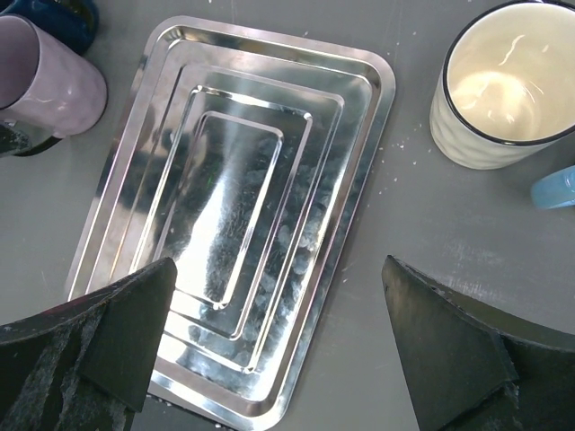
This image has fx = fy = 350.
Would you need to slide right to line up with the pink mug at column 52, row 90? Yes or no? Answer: No.
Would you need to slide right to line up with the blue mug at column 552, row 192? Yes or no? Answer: Yes.
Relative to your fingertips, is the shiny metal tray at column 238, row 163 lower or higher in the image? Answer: Higher.
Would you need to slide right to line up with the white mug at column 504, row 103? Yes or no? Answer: Yes.
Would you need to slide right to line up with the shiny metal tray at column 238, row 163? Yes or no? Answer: No.
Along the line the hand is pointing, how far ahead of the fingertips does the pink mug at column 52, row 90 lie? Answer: 21.4 centimetres.
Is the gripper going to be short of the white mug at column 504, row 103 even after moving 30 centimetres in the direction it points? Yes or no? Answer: No.
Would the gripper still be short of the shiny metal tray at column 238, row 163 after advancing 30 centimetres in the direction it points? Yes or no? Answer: No.
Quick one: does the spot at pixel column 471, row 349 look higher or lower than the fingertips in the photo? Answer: Lower.
